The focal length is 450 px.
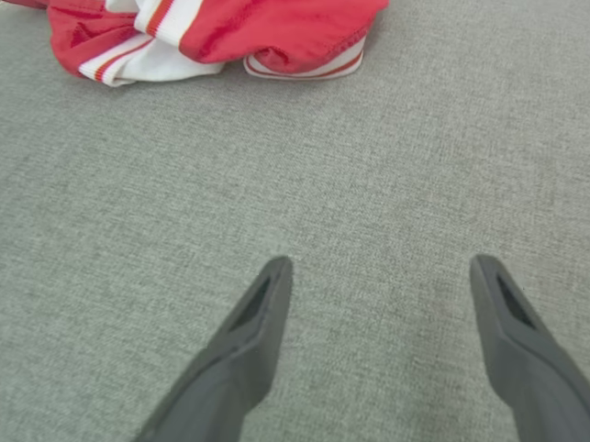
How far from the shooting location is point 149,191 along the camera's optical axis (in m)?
0.163

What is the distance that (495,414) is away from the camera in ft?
0.359

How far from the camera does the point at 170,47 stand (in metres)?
0.190

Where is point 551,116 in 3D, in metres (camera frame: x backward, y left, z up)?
(-0.174, -0.107, 0.045)

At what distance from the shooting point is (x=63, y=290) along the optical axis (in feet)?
0.475

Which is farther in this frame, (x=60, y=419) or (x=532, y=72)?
(x=532, y=72)

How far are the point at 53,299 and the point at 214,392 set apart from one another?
9.1 cm

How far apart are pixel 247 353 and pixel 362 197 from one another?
86 millimetres

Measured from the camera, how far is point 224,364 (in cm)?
7.8

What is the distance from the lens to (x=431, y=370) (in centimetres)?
11.8

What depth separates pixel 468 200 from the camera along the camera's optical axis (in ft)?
0.494

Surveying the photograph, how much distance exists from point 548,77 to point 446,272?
123 mm

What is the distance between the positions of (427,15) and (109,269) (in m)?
0.196

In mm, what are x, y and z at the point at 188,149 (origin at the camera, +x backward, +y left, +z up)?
(-174, 38, 26)

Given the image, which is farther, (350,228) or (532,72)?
(532,72)

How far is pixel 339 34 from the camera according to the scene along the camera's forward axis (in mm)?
178

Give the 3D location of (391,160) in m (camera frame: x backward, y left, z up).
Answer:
(-0.164, -0.036, 0.022)

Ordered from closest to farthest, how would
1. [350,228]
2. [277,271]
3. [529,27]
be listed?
[277,271]
[350,228]
[529,27]

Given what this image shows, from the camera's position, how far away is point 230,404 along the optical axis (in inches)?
3.03

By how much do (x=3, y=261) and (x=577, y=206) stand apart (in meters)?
0.192

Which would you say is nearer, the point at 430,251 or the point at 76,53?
the point at 430,251

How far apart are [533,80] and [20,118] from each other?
0.703 feet

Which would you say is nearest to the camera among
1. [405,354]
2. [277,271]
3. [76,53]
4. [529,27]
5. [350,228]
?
[277,271]
